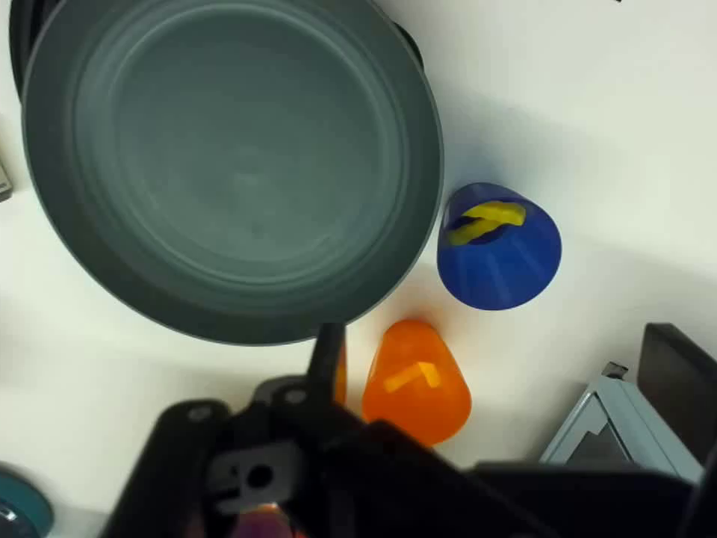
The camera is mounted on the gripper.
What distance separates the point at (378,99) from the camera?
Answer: 13.8 in
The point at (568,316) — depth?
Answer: 17.2 in
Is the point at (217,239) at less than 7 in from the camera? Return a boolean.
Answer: false
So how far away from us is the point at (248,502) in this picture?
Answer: 4.6 in
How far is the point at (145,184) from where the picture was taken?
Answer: 15.1 in
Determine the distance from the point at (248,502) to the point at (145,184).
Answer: 12.3 in
